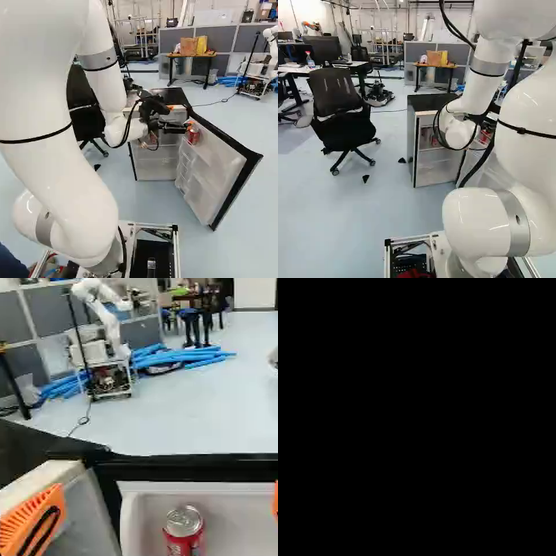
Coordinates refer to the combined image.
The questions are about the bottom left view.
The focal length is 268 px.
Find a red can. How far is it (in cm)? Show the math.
Location: (183, 547)
Opposite edges: (165, 539), (200, 541)
Size in pixels = sqrt((200 - 165)^2 + (541 - 539)^2) = 35 px
Physical size ≈ 4.5 cm
Distance = focal length * physical size / size in pixels = 268 * 4.5 / 35 = 34.5 cm
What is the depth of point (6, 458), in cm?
40.5
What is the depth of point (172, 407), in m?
2.51
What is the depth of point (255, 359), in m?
3.53
